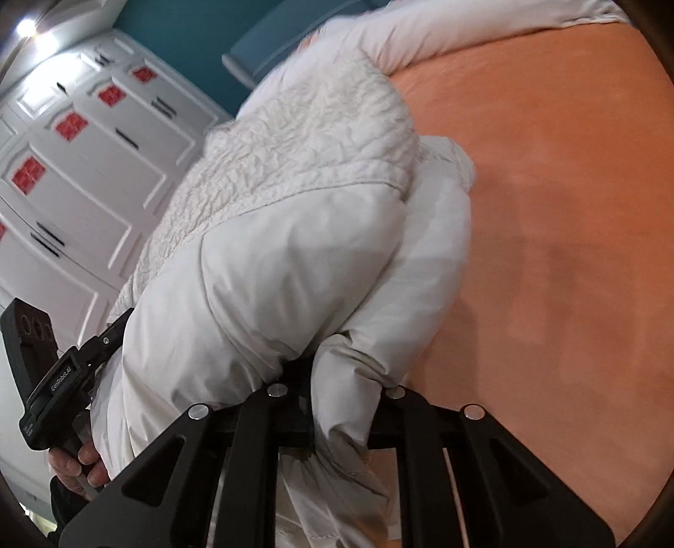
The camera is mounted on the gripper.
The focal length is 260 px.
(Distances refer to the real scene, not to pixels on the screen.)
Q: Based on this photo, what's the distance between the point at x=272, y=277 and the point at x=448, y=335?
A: roughly 15.8 centimetres
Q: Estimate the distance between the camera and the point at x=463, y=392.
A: roughly 15.7 centimetres
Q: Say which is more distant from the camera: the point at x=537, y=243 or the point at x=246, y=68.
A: the point at x=246, y=68
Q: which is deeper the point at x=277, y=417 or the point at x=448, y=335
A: the point at x=448, y=335
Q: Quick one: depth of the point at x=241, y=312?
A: roughly 7.8 centimetres
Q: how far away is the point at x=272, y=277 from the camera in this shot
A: roughly 8.0 centimetres
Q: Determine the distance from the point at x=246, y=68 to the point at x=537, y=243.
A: roughly 199.9 centimetres
